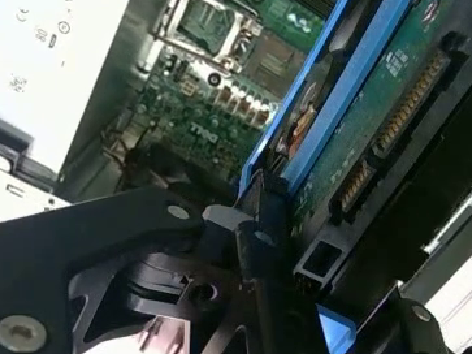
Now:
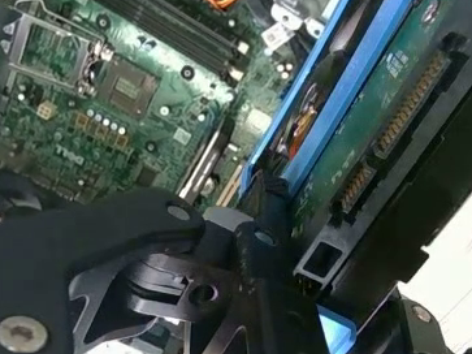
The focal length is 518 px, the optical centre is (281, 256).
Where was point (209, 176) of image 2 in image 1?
hidden
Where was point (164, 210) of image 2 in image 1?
on the gripper
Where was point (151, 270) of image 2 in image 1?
moved
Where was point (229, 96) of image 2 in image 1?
hidden
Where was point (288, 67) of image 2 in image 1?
hidden
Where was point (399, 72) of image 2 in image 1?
moved
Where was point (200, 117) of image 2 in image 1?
hidden
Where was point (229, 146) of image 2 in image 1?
hidden
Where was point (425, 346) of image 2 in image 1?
on the gripper
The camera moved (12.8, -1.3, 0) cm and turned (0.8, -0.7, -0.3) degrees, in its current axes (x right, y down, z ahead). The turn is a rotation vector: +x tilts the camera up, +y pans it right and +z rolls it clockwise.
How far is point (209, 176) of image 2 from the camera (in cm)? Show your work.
Same point in image 1: hidden, so can't triangulate
Depth ≈ 46.2 cm
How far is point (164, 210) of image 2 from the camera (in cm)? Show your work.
Same point in image 1: it moves with the camera, so can't triangulate
Depth ≈ 10.7 cm
